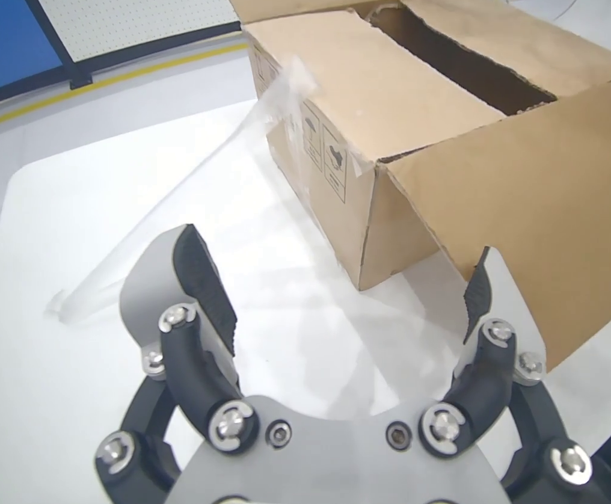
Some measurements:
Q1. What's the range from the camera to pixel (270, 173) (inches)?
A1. approx. 15.3 in

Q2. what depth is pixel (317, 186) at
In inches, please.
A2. approx. 10.2 in

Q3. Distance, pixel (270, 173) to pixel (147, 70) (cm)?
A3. approx. 207.8 cm

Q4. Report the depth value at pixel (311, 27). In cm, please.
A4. approx. 25.8 cm

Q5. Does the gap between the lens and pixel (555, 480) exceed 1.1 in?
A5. yes

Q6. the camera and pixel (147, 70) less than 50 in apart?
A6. no

